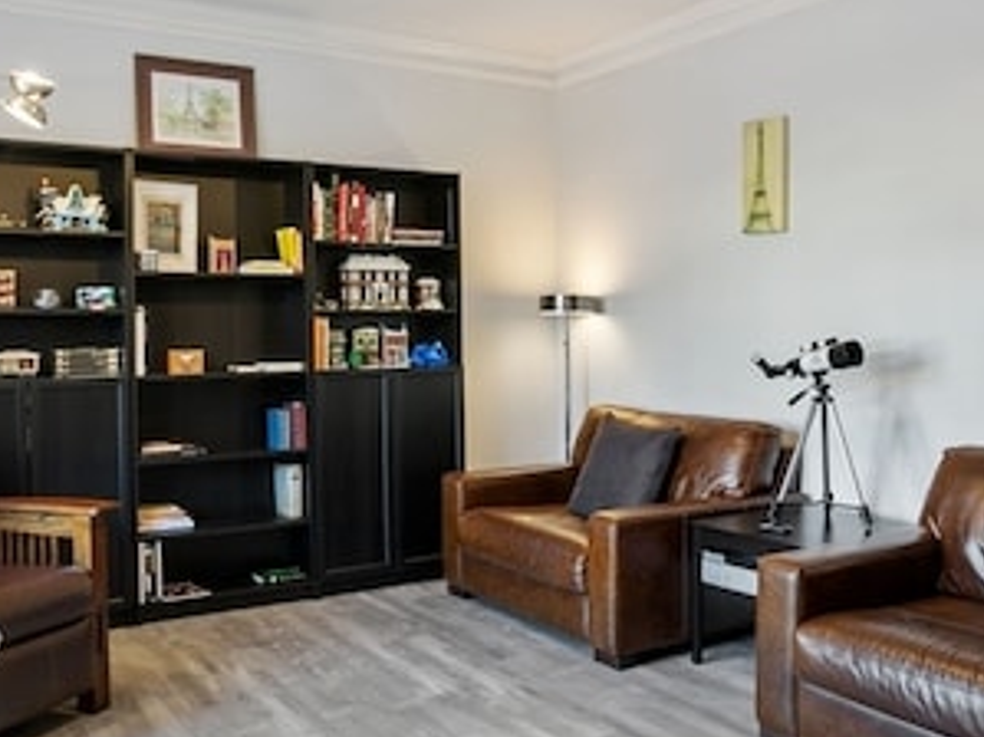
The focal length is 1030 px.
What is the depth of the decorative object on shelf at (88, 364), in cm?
433.0
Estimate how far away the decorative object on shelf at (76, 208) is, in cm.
435.2
